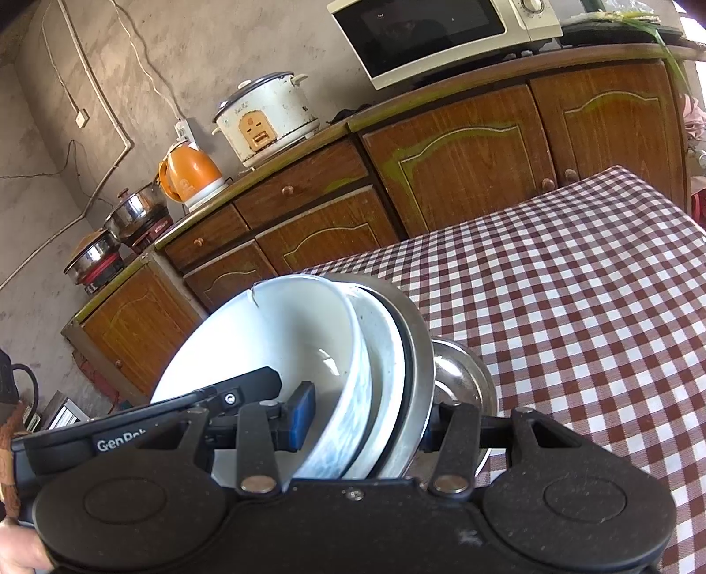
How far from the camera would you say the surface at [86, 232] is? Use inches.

Around 63.6 inches.

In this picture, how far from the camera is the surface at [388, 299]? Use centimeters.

Around 13.8 centimeters.

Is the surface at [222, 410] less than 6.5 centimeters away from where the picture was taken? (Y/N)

N.

